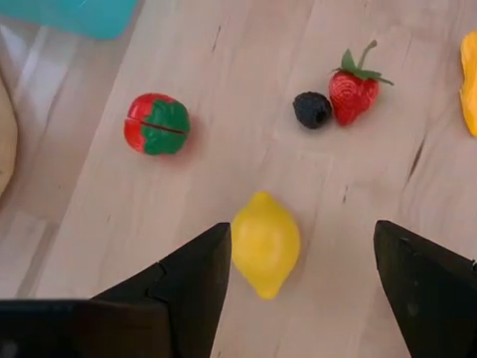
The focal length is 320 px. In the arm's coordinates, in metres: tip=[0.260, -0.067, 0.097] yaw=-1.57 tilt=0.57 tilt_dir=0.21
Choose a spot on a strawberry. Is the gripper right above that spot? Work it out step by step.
Strawberry: pixel (353, 88)
Where the gripper would land: (303, 244)
Gap right in the image ≈ 0.034 m
Gap up in the image ≈ 0.095 m
Image right, in the arm's axes = (cos(yaw), sin(yaw)) = (cos(-1.57), sin(-1.57)) = (0.001, -1.000)
Image up, in the arm's axes = (-sin(yaw), cos(yaw)) = (1.000, 0.001)
Move = gap right × image right + gap up × image up = 0.034 × (0.001, -1.000) + 0.095 × (1.000, 0.001) = (0.095, -0.034) m
Goal = tip + move = (0.260, -0.067) + (0.095, -0.034) = (0.355, -0.101) m
Distance to move = √(0.095² + (-0.034)²) = 0.101 m
Lined up (within 0.02 m)? 0.101 ≥ 0.02, so no
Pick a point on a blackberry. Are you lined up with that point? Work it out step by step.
Blackberry: pixel (312, 110)
Where the gripper would land: (303, 244)
Gap right in the image ≈ 0.008 m
Gap up in the image ≈ 0.085 m
Image right, in the arm's axes = (cos(yaw), sin(yaw)) = (cos(-1.57), sin(-1.57)) = (0.001, -1.000)
Image up, in the arm's axes = (-sin(yaw), cos(yaw)) = (1.000, 0.001)
Move = gap right × image right + gap up × image up = 0.008 × (0.001, -1.000) + 0.085 × (1.000, 0.001) = (0.085, -0.008) m
Goal = tip + move = (0.260, -0.067) + (0.085, -0.008) = (0.345, -0.075) m
Distance to move = √(0.085² + (-0.008)²) = 0.085 m
Lined up (within 0.02 m)? 0.085 ≥ 0.02, so no
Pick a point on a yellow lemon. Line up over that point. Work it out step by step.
Yellow lemon: pixel (263, 244)
Where the gripper would land: (303, 244)
Gap right in the image ≈ -0.022 m
Gap up in the image ≈ 0.000 m
Image right, in the arm's axes = (cos(yaw), sin(yaw)) = (cos(-1.57), sin(-1.57)) = (0.001, -1.000)
Image up, in the arm's axes = (-sin(yaw), cos(yaw)) = (1.000, 0.001)
Move = gap right × image right + gap up × image up = -0.022 × (0.001, -1.000) + 0.000 × (1.000, 0.001) = (0.000, 0.022) m
Goal = tip + move = (0.260, -0.067) + (0.000, 0.022) = (0.260, -0.045) m
Distance to move = √(0.000² + 0.022²) = 0.022 m
Already lined up (within 0.02 m)? 0.022 ≥ 0.02, so no
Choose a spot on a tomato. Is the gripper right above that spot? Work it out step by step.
Tomato: pixel (156, 123)
Where the gripper would land: (303, 244)
Gap right in the image ≈ -0.091 m
Gap up in the image ≈ 0.075 m
Image right, in the arm's axes = (cos(yaw), sin(yaw)) = (cos(-1.57), sin(-1.57)) = (0.001, -1.000)
Image up, in the arm's axes = (-sin(yaw), cos(yaw)) = (1.000, 0.001)
Move = gap right × image right + gap up × image up = -0.091 × (0.001, -1.000) + 0.075 × (1.000, 0.001) = (0.075, 0.091) m
Goal = tip + move = (0.260, -0.067) + (0.075, 0.091) = (0.335, 0.024) m
Distance to move = √(0.075² + 0.091²) = 0.118 m
Lined up (within 0.02 m)? 0.118 ≥ 0.02, so no
